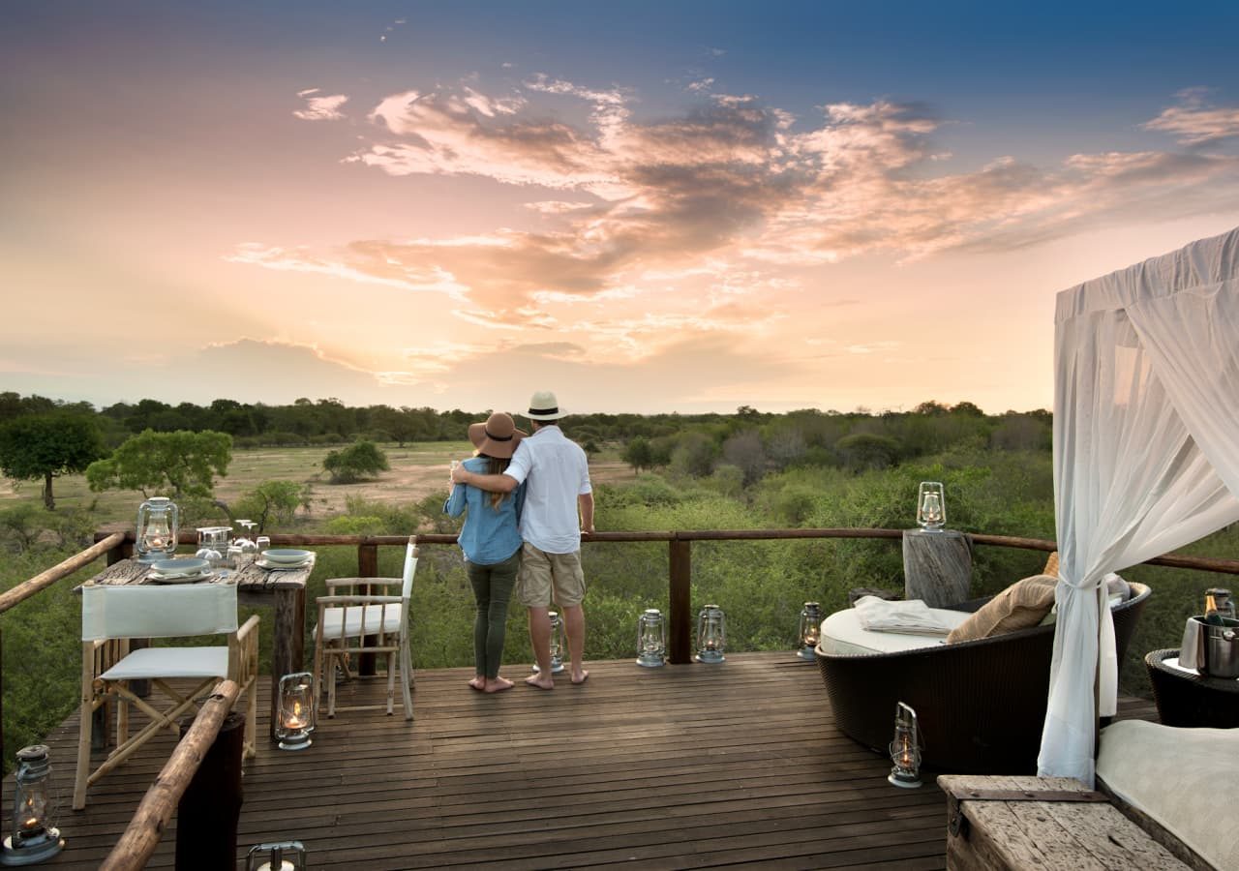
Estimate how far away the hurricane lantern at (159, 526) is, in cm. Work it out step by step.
Edge pixels: (155, 497), (152, 563)
Physical size ≈ 34.1 cm
Apparent size = √((155 - 152)² + (563 - 497)²) = 66 px
Focal length ≈ 840 px
Distance = focal length × physical size / apparent size = 840 × 34.1 / 66 = 434.0 cm
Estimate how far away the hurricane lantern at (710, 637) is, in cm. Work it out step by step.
Edge pixels: (711, 604), (710, 663)
Physical size ≈ 40.1 cm
Apparent size = √((711 - 710)² + (663 - 604)²) = 59 px
Distance = focal length × physical size / apparent size = 840 × 40.1 / 59 = 570.9 cm
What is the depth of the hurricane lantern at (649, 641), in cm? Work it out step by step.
Edge pixels: (651, 608), (651, 668)
Physical size ≈ 39.7 cm
Apparent size = 668 - 608 = 60 px
Distance = focal length × physical size / apparent size = 840 × 39.7 / 60 = 555.8 cm
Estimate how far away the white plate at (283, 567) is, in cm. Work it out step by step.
Edge pixels: (254, 564), (311, 561)
Physical size ≈ 28.5 cm
Apparent size = √((311 - 254)² + (564 - 561)²) = 57 px
Distance = focal length × physical size / apparent size = 840 × 28.5 / 57 = 420.0 cm
